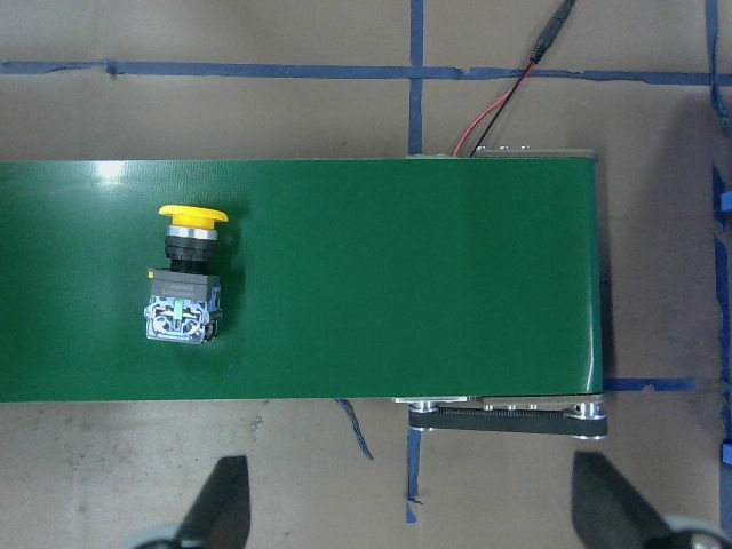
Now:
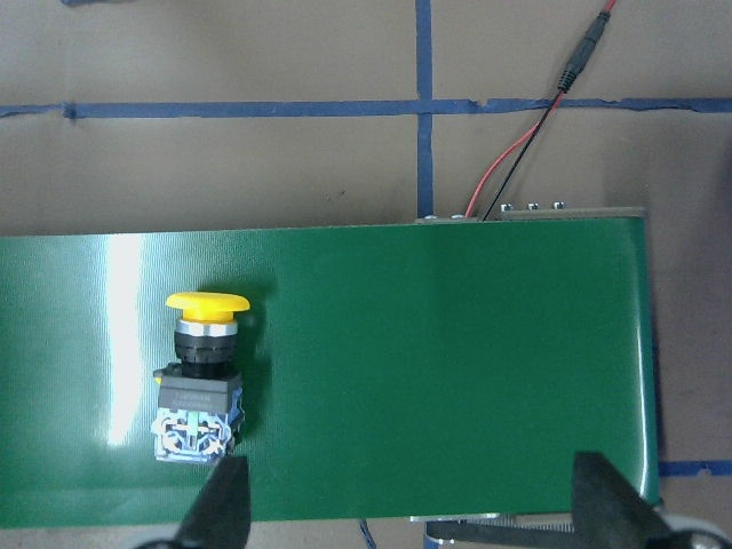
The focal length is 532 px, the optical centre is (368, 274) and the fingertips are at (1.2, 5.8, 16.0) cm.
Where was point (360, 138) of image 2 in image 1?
[360, 98]
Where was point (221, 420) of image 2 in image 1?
[201, 307]
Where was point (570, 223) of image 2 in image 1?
[531, 161]
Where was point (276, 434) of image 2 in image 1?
[249, 329]
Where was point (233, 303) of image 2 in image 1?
[215, 213]
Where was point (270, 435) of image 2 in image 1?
[243, 330]
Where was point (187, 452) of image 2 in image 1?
[172, 333]
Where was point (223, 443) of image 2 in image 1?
[203, 326]
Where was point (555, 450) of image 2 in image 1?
[514, 346]
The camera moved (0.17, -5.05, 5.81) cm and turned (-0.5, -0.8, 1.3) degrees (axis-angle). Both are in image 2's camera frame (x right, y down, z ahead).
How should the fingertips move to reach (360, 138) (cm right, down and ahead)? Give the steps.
Match in image 1: (360, 98)
Lens distortion: small
Corrected for the turn = (360, 98) rotated by (0.5, 0.8, -1.3) degrees = (363, 93)
Parallax in y = 93 - 138 = -45 px
Pixels from centre = 93 - 274 = -181 px
Depth = (focal length · move down - pixels from centre · move ahead) / parallax = (532 · (-5.05) - (-181) · 5.81) / (-45) = (-2686.6 - (-1051.61)) / (-45) = -1634.99 / (-45) = 36.3 cm
Right of the camera = (x - centre x) · depth / focal length = (360 - 368) · 36.3 / 532 = -0.5 cm
Down from the camera = (y - centre y) · depth / focal length = (138 - 274) · 36.3 / 532 = -9.3 cm
Offset = (right, down, depth) - fingertips = (-0.5, -9.3, 36.3) - (1.2, 5.8, 16.0) = (-1.7, -15.1, 20.3) cm
Between the fingers? no
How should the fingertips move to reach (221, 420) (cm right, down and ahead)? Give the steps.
Match in image 1: (201, 307)
Lens distortion: small
Corrected for the turn = (201, 307) rotated by (0.5, 0.8, -1.3) degrees = (210, 306)
Parallax in y = 306 - 420 = -114 px
Pixels from centre = 306 - 274 = 32 px
Depth = (focal length · move down - pixels from centre · move ahead) / parallax = (532 · (-5.05) - 32 · 5.81) / (-114) = (-2686.6 - 185.92) / (-114) = -2872.52 / (-114) = 25.2 cm
Right of the camera = (x - centre x) · depth / focal length = (221 - 368) · 25.2 / 532 = -7.0 cm
Down from the camera = (y - centre y) · depth / focal length = (420 - 274) · 25.2 / 532 = 6.9 cm
Offset = (right, down, depth) - fingertips = (-7.0, 6.9, 25.2) - (1.2, 5.8, 16.0) = (-8.2, 1.1, 9.2) cm
Between the fingers? no
